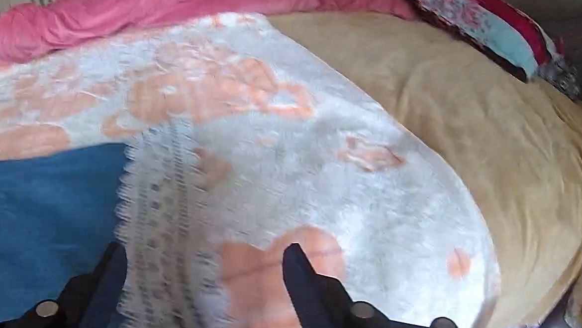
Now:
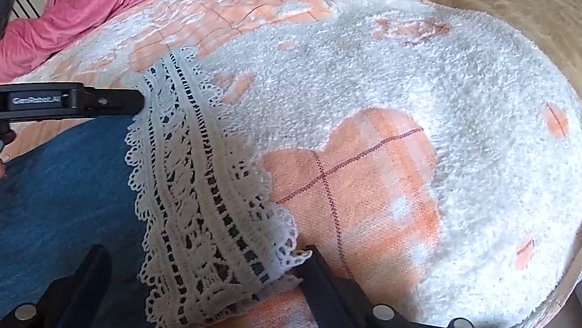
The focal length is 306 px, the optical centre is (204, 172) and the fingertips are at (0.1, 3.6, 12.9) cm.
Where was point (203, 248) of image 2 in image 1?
[165, 303]
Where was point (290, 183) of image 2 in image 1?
[235, 267]
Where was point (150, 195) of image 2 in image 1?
[132, 249]
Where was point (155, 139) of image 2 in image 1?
[146, 204]
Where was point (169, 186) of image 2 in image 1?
[148, 249]
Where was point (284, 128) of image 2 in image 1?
[241, 224]
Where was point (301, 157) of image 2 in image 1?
[247, 251]
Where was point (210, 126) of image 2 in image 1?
[190, 212]
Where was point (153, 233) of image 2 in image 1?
[131, 276]
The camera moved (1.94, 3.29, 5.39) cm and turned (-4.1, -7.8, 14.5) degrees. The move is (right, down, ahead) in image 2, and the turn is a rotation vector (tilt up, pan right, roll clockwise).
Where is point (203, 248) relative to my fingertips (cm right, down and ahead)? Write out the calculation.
In image 1: (165, 303)
Lens distortion: small
Without the rotation = (165, 303) rotated by (4.1, 7.8, -14.5) degrees = (237, 278)
Parallax in x = 237 − 203 = 34 px
Pixels from centre = 237 − 204 = 33 px
Depth = (focal length × move right − pixels from centre × move ahead) ÷ parallax = (306 × 1.94 − 33 × 5.39) ÷ 34 = (593.64 − 177.87) ÷ 34 = 415.77 ÷ 34 = 12.2 cm
Right of the camera = (x − centre x) × depth ÷ focal length = (203 − 204) × 12.2 ÷ 306 = 0.0 cm
Down from the camera = (y − centre y) × depth ÷ focal length = (248 − 172) × 12.2 ÷ 306 = 3.0 cm
Offset = (right, down, depth) − fingertips = (0.0, 3.0, 12.2) − (0.1, 3.6, 12.9) = (-0.1, -0.6, -0.7) cm
Between the fingers? yes
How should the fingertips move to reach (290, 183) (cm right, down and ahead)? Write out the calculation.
In image 1: (235, 267)
Lens distortion: too large to triangulate
Estimated depth ≈ 13.3 cm
Right of the camera = (x − centre x) × depth ÷ focal length = (290 − 204) × 13.3 ÷ 306 = 3.7 cm
Down from the camera = (y − centre y) × depth ÷ focal length = (183 − 172) × 13.3 ÷ 306 = 0.5 cm
Offset = (right, down, depth) − fingertips = (3.7, 0.5, 13.3) − (0.1, 3.6, 12.9) = (3.6, -3.1, 0.4) cm
Between the fingers? no
